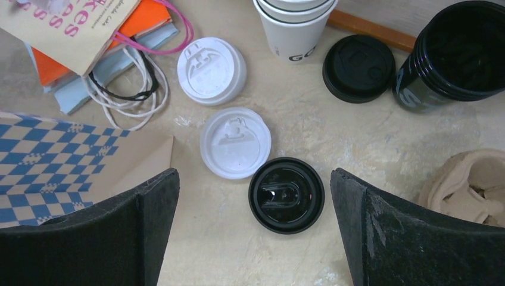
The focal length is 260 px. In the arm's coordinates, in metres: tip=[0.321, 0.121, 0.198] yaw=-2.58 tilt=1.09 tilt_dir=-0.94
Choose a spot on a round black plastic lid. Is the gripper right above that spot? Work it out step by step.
Round black plastic lid: pixel (286, 194)
Where the gripper would land: (273, 185)
Error right in the picture ≈ 0.014 m
Error up in the picture ≈ -0.010 m
Picture right, in the arm's axes = (cos(yaw), sin(yaw)) = (cos(-2.58), sin(-2.58)) = (-0.846, -0.533)
Picture up, in the arm's axes = (-sin(yaw), cos(yaw)) = (0.533, -0.846)
Move = error right × picture right + error up × picture up = 0.014 × (-0.846, -0.533) + (-0.010) × (0.533, -0.846) = (-0.017, 0.001) m
Target = tip + move = (0.321, 0.121) + (-0.017, 0.001) = (0.304, 0.122) m
Length of the move = √((-0.017)² + 0.001²) = 0.017 m
Lined up (within 0.02 m)? 0.017 < 0.02, so yes
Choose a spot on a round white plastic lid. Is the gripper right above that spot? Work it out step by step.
Round white plastic lid: pixel (235, 143)
Where the gripper would land: (273, 185)
Error right in the picture ≈ -0.051 m
Error up in the picture ≈ 0.056 m
Picture right, in the arm's axes = (cos(yaw), sin(yaw)) = (cos(-2.58), sin(-2.58)) = (-0.846, -0.533)
Picture up, in the arm's axes = (-sin(yaw), cos(yaw)) = (0.533, -0.846)
Move = error right × picture right + error up × picture up = -0.051 × (-0.846, -0.533) + 0.056 × (0.533, -0.846) = (0.073, -0.020) m
Target = tip + move = (0.321, 0.121) + (0.073, -0.020) = (0.394, 0.101) m
Length of the move = √(0.073² + (-0.020)²) = 0.076 m
Lined up (within 0.02 m)? 0.076 ≥ 0.02, so no
